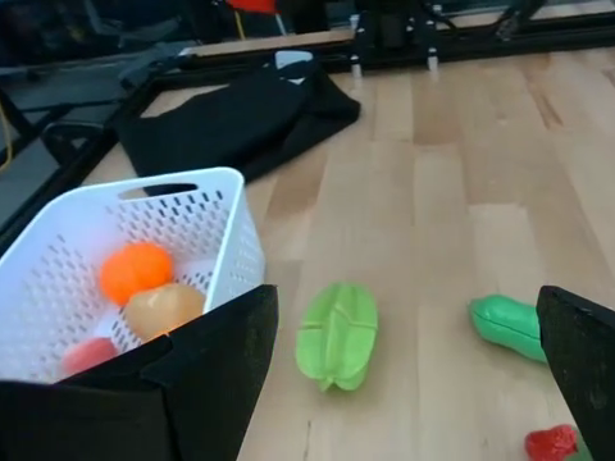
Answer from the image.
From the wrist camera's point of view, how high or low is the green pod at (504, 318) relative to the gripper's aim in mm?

81 millimeters down

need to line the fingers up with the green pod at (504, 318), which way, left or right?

right

